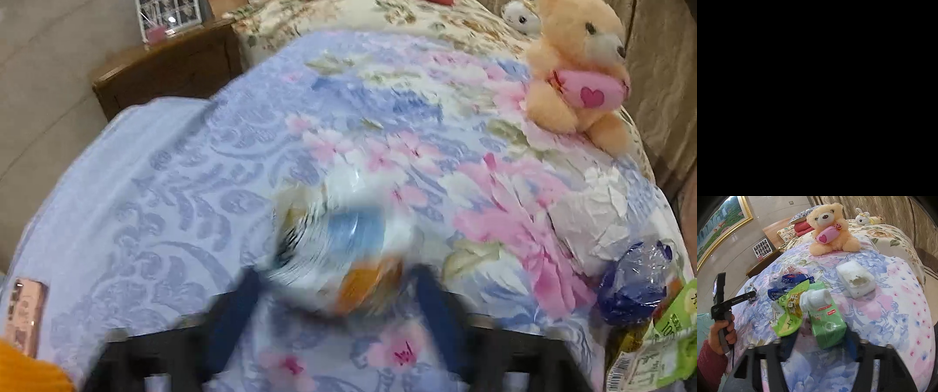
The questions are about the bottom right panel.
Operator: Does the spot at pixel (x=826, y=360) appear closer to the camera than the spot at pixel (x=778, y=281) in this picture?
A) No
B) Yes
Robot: B
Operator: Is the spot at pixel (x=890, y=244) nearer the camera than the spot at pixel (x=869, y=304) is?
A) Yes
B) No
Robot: B
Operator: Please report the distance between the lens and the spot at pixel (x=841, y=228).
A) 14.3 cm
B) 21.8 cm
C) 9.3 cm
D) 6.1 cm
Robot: B
